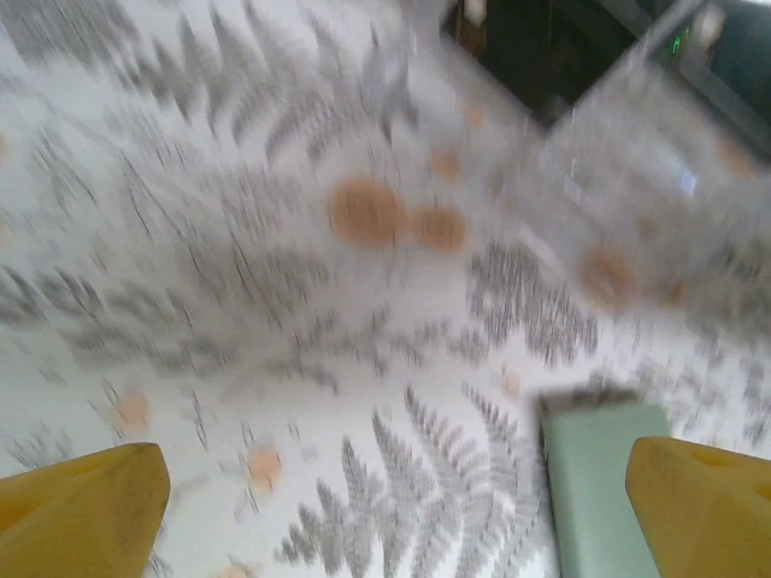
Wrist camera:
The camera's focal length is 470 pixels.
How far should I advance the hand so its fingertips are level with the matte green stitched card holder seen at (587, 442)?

Around 10.7 centimeters to go.

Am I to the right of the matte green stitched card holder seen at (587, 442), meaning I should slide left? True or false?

false

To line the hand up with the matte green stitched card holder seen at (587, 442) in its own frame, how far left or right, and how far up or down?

Move the gripper 9.6 centimeters to the right and 9.8 centimeters down.

